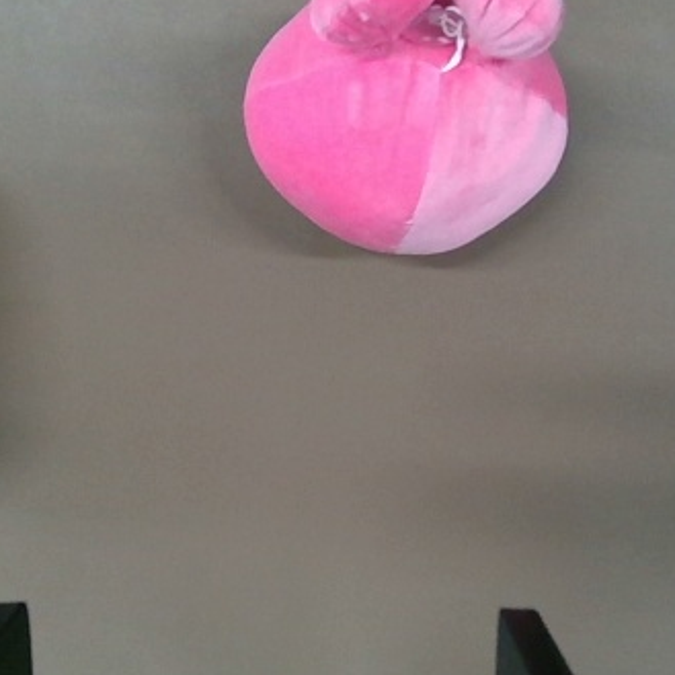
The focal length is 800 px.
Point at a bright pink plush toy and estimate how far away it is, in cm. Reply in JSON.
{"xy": [405, 109], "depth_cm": 39.4}
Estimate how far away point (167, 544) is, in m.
0.610
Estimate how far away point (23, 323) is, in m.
0.575
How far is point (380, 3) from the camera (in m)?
0.340
